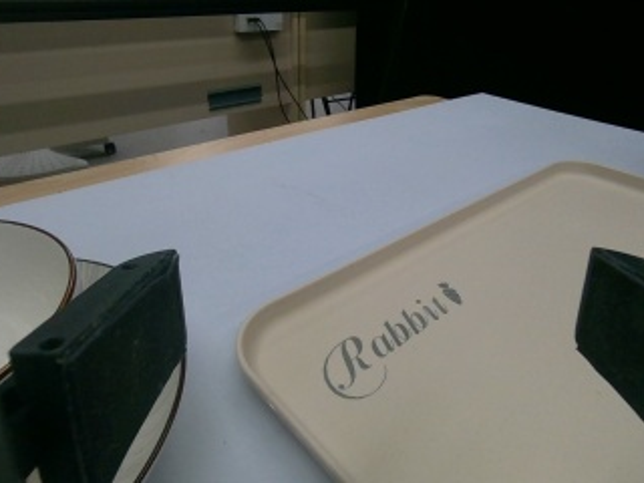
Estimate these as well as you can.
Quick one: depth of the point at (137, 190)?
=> The point at (137, 190) appears at a camera distance of 14.0 in.
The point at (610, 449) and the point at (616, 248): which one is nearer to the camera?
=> Looking at the point at (610, 449) and the point at (616, 248), what sits nearer the lens is the point at (610, 449).
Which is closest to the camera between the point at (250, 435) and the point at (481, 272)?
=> Between the point at (481, 272) and the point at (250, 435), the nearer to the camera turns out to be the point at (250, 435).
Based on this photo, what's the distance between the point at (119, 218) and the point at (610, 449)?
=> Straight-line distance, the point at (119, 218) to the point at (610, 449): 12.4 in.
